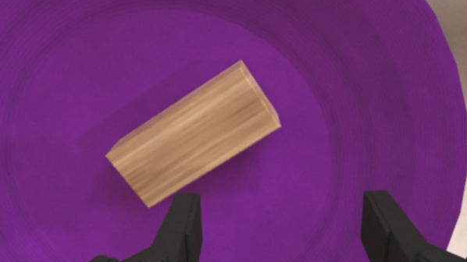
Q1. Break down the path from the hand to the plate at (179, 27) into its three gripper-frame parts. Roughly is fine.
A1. left 43 mm, up 67 mm, forward 44 mm

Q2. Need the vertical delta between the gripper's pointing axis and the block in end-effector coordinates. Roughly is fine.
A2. up 24 mm

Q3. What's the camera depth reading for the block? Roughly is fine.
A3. 166 mm

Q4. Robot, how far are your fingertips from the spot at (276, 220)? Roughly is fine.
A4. 52 mm

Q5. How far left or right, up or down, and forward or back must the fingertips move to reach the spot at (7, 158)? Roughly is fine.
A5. left 128 mm, up 5 mm, forward 41 mm

